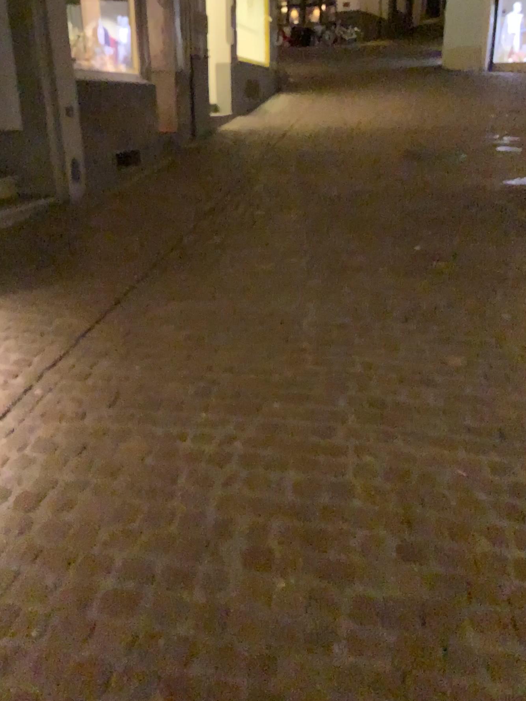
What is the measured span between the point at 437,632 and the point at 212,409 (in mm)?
1197

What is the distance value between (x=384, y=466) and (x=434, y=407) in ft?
1.48

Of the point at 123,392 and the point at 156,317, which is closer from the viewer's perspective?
the point at 123,392

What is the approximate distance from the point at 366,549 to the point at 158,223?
3567 millimetres

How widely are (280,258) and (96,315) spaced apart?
1237 mm

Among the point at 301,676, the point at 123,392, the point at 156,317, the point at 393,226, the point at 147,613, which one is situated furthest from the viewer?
the point at 393,226

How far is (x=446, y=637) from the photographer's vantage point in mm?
1552

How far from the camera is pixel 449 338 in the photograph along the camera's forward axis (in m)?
2.99

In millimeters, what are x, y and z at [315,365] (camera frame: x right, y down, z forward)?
(231, 65, 2768)

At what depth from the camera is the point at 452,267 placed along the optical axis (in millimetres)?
3844

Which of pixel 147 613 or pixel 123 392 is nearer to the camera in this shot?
pixel 147 613

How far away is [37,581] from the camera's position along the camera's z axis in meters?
1.73

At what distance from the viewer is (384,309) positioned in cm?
330

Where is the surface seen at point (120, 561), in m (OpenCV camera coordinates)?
(-0.40, 0.58, 1.78)

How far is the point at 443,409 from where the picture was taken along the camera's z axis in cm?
245

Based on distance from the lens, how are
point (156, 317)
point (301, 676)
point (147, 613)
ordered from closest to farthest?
1. point (301, 676)
2. point (147, 613)
3. point (156, 317)

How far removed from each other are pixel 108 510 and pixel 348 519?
2.41 ft

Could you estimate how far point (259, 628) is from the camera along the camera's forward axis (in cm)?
157

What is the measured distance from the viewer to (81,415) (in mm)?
2482

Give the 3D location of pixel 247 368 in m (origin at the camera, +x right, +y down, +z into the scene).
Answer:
(-0.07, 0.08, 2.77)

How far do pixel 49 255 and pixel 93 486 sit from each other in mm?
2514

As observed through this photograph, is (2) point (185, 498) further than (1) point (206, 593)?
Yes

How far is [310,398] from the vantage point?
2532 millimetres
